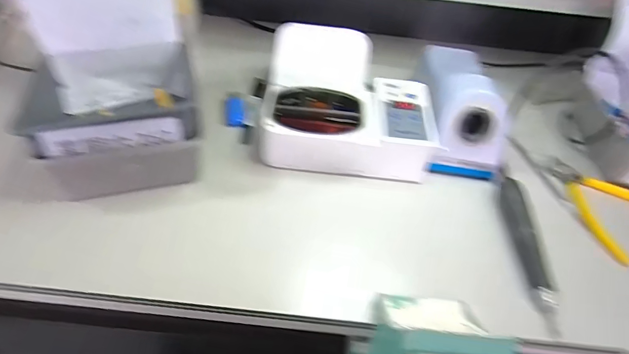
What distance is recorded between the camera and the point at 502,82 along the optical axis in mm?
646

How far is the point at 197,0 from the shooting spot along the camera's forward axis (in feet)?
2.016

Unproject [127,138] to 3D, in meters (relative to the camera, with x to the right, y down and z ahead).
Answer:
(-0.172, -0.036, 0.345)

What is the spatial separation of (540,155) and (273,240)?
0.365 metres

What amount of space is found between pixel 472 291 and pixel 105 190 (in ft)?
1.258

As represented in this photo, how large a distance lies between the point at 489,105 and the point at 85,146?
0.417 metres

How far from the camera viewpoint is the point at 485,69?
677mm

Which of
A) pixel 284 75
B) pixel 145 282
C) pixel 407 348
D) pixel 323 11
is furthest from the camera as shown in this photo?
pixel 323 11

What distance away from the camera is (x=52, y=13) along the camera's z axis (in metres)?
0.401

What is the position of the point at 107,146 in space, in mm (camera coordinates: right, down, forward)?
(-190, -28, 342)

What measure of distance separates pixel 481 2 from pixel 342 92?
0.281 metres

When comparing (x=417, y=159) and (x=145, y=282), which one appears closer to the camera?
(x=145, y=282)

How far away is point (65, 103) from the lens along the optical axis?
42.1 centimetres

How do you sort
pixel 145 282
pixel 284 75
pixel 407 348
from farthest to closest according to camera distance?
pixel 284 75
pixel 145 282
pixel 407 348

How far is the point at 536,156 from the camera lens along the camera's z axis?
501 millimetres

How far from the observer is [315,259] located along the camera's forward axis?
445 millimetres

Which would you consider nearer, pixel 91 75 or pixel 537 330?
pixel 537 330

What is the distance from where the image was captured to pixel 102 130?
331mm

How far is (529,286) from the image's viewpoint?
353 mm

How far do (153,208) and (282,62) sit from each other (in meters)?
0.253

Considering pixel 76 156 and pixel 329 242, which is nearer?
pixel 76 156

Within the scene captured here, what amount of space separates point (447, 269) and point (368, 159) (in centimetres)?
14.6

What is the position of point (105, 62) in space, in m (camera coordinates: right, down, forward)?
(-0.244, -0.134, 0.436)
